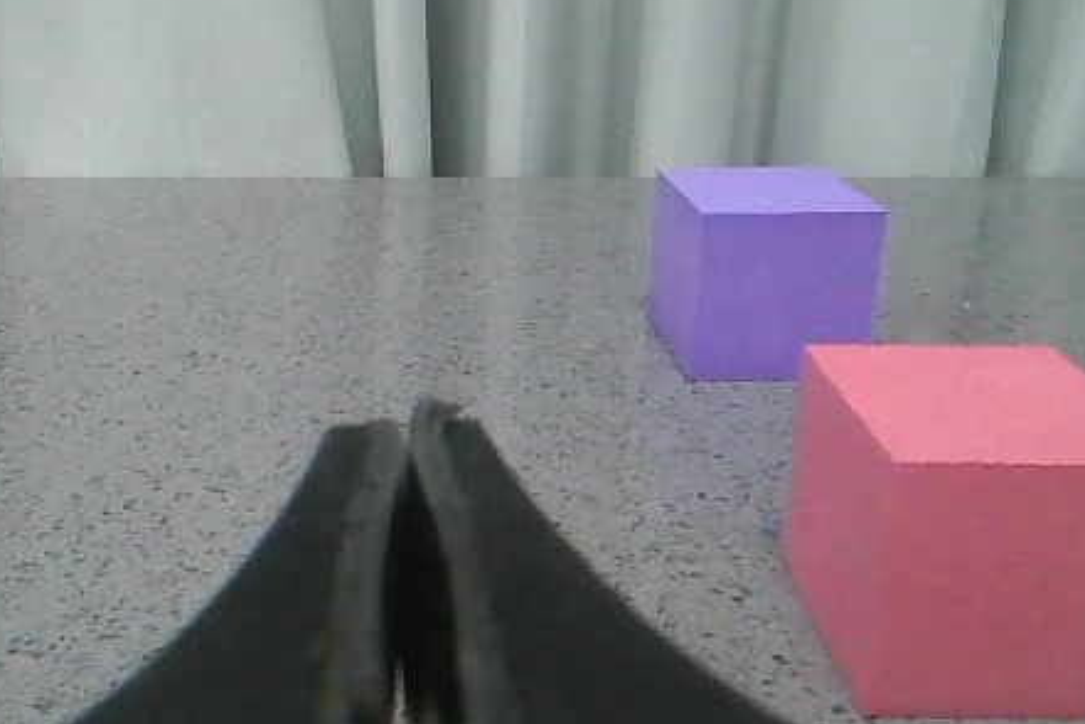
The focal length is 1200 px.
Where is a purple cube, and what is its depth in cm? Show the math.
Position in the image: (766, 269)
Endpoints: (653, 274), (879, 274)
Apparent size = 879 − 653 = 226 px
Physical size ≈ 7.8 cm
Distance = focal length × physical size / apparent size = 1200 × 7.8 / 226 = 41.4 cm
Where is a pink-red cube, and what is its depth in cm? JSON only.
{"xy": [982, 525], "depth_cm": 24.0}
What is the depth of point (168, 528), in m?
0.322
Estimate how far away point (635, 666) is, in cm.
7.4
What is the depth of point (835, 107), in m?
0.683
